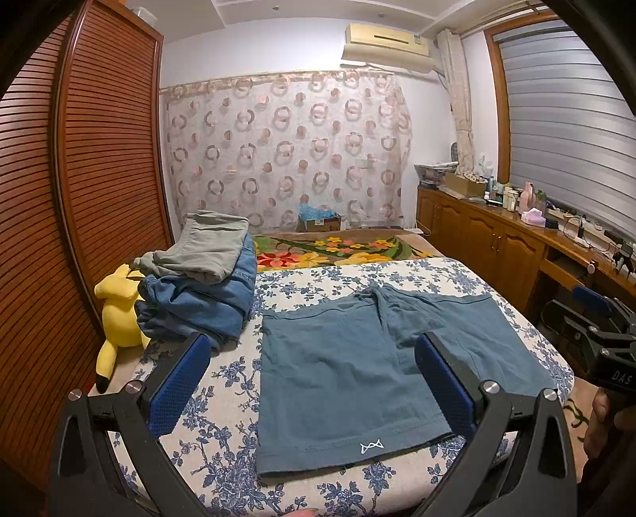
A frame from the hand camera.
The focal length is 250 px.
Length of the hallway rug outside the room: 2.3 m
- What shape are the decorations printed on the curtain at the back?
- Many of them are ring-shaped.
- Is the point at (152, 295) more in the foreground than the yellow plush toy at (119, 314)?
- yep
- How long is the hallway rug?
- 2.3 m
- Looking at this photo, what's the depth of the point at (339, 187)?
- 206.2 cm
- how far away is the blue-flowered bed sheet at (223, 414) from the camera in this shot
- 22.6 cm
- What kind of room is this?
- It is a bedroom.
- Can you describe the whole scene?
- A pair of blue-grey shorts lies spread out on a bed with a floral cover, next to a pile of folded clothes and a yellow plush toy. A slatted wooden wardrobe stands on the left, and a wooden cabinet with small items on top runs along the right under a window blind. Dark gripper jaws with blue pads reach in from the bottom, and another gripper is partly visible at the right.
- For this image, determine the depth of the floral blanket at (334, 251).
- 130.7 cm
